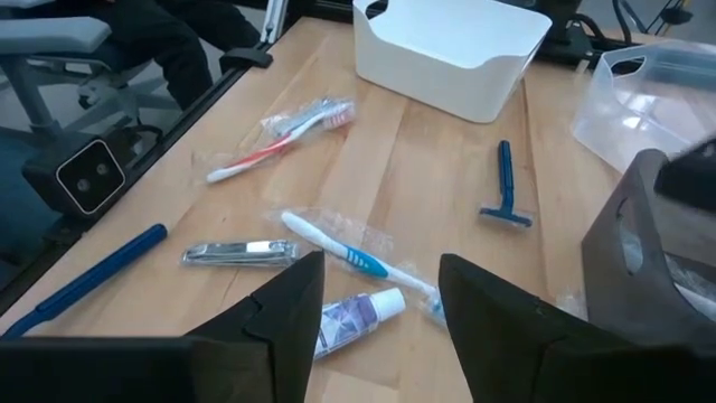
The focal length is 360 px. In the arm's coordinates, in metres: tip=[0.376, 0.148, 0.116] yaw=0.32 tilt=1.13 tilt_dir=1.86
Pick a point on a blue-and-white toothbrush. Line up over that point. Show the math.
Blue-and-white toothbrush: at (348, 252)
Where the gripper would land: (359, 398)
Gap right in the image ≈ -0.007 m
Gap up in the image ≈ 0.092 m
Image right, in the arm's axes = (cos(yaw), sin(yaw)) = (cos(0.32), sin(0.32)) = (0.949, 0.315)
Image up, in the arm's axes = (-sin(yaw), cos(yaw)) = (-0.315, 0.949)
Move = gap right × image right + gap up × image up = -0.007 × (0.949, 0.315) + 0.092 × (-0.315, 0.949) = (-0.036, 0.085) m
Goal = tip + move = (0.376, 0.148) + (-0.036, 0.085) = (0.340, 0.233) m
Length of the move = √((-0.036)² + 0.085²) = 0.092 m
Lined up before moving (within 0.02 m)? 0.092 ≥ 0.02, so no
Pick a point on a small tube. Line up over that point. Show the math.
Small tube: at (357, 317)
Where the gripper would land: (359, 398)
Gap right in the image ≈ -0.002 m
Gap up in the image ≈ 0.039 m
Image right, in the arm's axes = (cos(yaw), sin(yaw)) = (cos(0.32), sin(0.32)) = (0.949, 0.315)
Image up, in the arm's axes = (-sin(yaw), cos(yaw)) = (-0.315, 0.949)
Move = gap right × image right + gap up × image up = -0.002 × (0.949, 0.315) + 0.039 × (-0.315, 0.949) = (-0.014, 0.036) m
Goal = tip + move = (0.376, 0.148) + (-0.014, 0.036) = (0.362, 0.184) m
Length of the move = √((-0.014)² + 0.036²) = 0.039 m
Lined up before moving (within 0.02 m)? 0.039 ≥ 0.02, so no
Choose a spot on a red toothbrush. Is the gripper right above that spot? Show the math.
Red toothbrush: at (272, 148)
Where the gripper would land: (359, 398)
Gap right in the image ≈ -0.078 m
Gap up in the image ≈ 0.204 m
Image right, in the arm's axes = (cos(yaw), sin(yaw)) = (cos(0.32), sin(0.32)) = (0.949, 0.315)
Image up, in the arm's axes = (-sin(yaw), cos(yaw)) = (-0.315, 0.949)
Move = gap right × image right + gap up × image up = -0.078 × (0.949, 0.315) + 0.204 × (-0.315, 0.949) = (-0.138, 0.169) m
Goal = tip + move = (0.376, 0.148) + (-0.138, 0.169) = (0.238, 0.317) m
Length of the move = √((-0.138)² + 0.169²) = 0.218 m
Lined up (within 0.02 m)? 0.218 ≥ 0.02, so no
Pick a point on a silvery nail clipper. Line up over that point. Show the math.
Silvery nail clipper: at (242, 254)
Where the gripper would land: (359, 398)
Gap right in the image ≈ -0.081 m
Gap up in the image ≈ 0.087 m
Image right, in the arm's axes = (cos(yaw), sin(yaw)) = (cos(0.32), sin(0.32)) = (0.949, 0.315)
Image up, in the arm's axes = (-sin(yaw), cos(yaw)) = (-0.315, 0.949)
Move = gap right × image right + gap up × image up = -0.081 × (0.949, 0.315) + 0.087 × (-0.315, 0.949) = (-0.104, 0.057) m
Goal = tip + move = (0.376, 0.148) + (-0.104, 0.057) = (0.272, 0.205) m
Length of the move = √((-0.104)² + 0.057²) = 0.119 m
Lined up before moving (within 0.02 m)? 0.119 ≥ 0.02, so no
